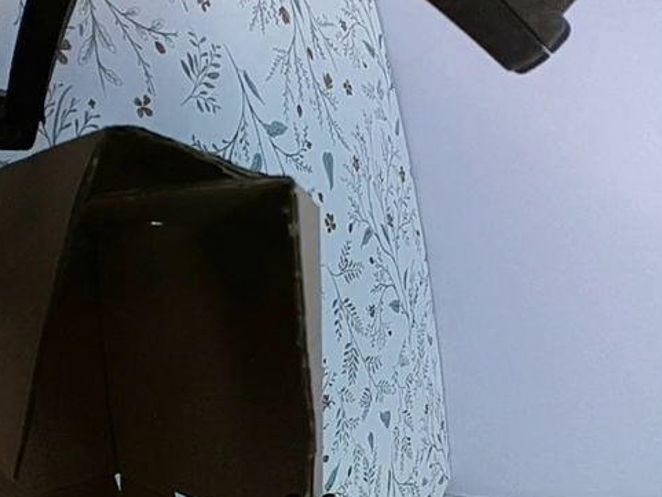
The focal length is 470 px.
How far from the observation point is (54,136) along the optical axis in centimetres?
17.2

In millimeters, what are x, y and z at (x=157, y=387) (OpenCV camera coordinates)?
(-54, 43, 134)

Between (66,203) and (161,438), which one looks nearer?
(66,203)

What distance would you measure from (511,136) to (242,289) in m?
0.480

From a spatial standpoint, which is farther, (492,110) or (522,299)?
(522,299)

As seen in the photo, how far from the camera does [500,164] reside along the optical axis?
1.737ft

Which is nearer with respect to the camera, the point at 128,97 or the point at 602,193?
the point at 128,97

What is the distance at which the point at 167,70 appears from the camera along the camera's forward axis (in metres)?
0.232

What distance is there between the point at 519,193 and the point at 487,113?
0.101m

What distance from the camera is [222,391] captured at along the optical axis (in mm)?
124

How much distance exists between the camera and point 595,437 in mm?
565

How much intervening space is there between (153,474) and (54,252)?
0.101m

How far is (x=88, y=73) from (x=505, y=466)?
73.0cm

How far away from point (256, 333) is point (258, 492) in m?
0.047

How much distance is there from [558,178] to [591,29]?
179mm

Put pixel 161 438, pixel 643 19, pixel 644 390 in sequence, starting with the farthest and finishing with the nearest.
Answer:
pixel 644 390
pixel 643 19
pixel 161 438

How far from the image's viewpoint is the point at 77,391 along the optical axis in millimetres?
138

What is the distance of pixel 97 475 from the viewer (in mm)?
138

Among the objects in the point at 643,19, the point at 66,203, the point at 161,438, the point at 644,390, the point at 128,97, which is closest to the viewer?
the point at 66,203

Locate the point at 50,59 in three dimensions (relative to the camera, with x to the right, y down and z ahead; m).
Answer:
(-0.064, -0.044, 0.089)

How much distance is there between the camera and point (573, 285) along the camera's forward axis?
53.0 centimetres

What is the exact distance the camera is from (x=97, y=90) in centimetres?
19.2

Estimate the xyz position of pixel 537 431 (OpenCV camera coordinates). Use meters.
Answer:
(0.305, 0.262, 0.606)
